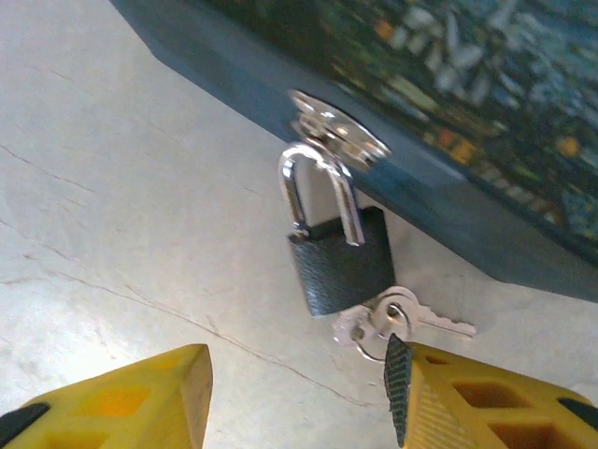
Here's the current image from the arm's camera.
Query: Camera-to-bench near (x=113, y=187) range? Use meters.
Result: 0.136 metres.
Query: Is the gap between the camera and the key near (x=439, y=324) smaller than 0.3 metres?
Result: Yes.
Query: which one closer to camera, the small dark padlock near (x=341, y=267) or the point at (x=527, y=212)?
Result: The point at (x=527, y=212).
Query: What's the distance from my viewpoint to the point at (x=158, y=155)? Use meters.
Result: 0.136 metres.
Query: Checking: how far is the point at (x=105, y=326) from my camera right now? Use meters.
Result: 0.135 metres.
Query: How far does the point at (x=255, y=365) lie from the point of view of this shot? Use meters.
Result: 0.134 metres.
Query: Could you tell me how far apart the point at (x=255, y=365) and the bench near (x=113, y=187) really are? Use meters.
Result: 0.084 metres.
Query: What distance is the point at (x=564, y=333) from the camera at? Use meters.
Result: 0.133 metres.
